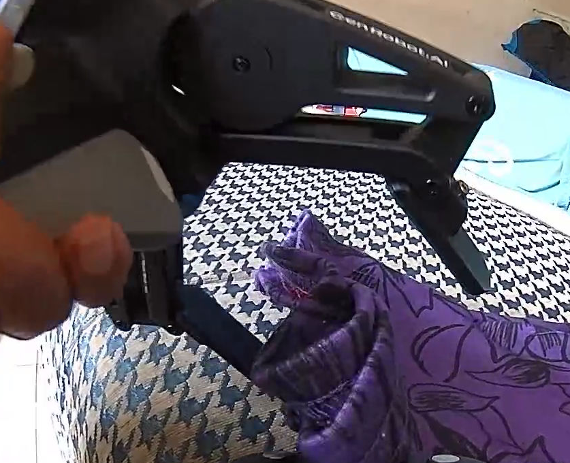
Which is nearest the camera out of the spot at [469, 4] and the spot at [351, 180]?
That would be the spot at [351, 180].
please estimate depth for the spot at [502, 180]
Roughly 645 millimeters from the viewpoint.
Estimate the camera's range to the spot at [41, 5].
113 millimeters, roughly.
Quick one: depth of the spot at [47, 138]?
That's 111 millimeters.
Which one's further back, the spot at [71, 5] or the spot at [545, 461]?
It's the spot at [545, 461].
